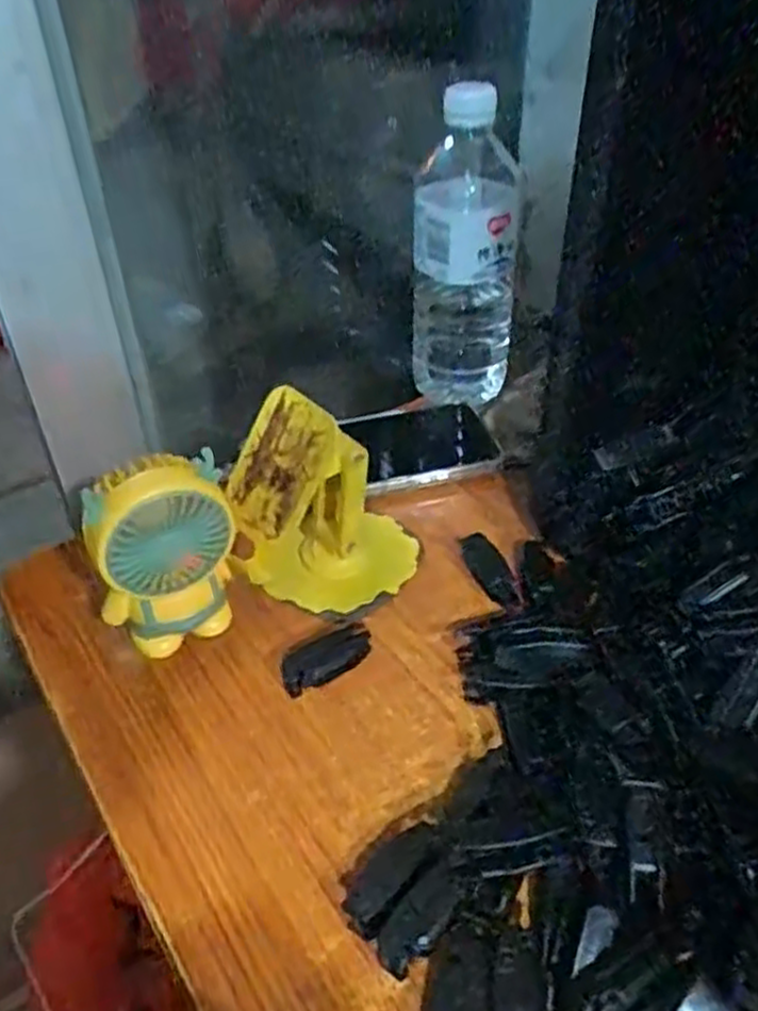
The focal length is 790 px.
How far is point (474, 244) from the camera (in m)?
0.518
